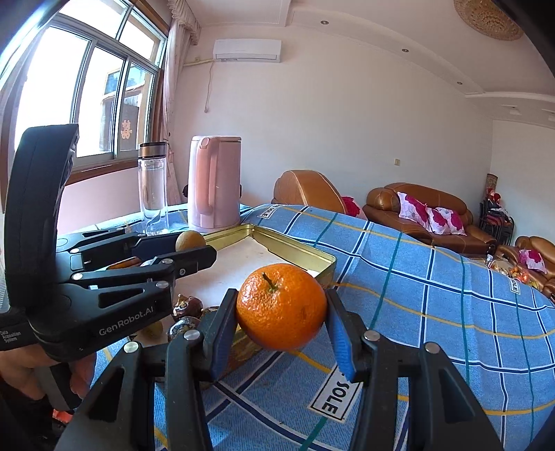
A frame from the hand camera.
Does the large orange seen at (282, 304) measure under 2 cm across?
nope
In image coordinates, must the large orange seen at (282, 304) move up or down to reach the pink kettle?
up
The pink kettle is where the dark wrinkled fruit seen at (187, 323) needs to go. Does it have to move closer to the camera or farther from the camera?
farther
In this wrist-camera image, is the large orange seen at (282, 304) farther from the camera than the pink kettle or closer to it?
closer
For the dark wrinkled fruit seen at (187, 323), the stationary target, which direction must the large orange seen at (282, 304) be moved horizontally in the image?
left
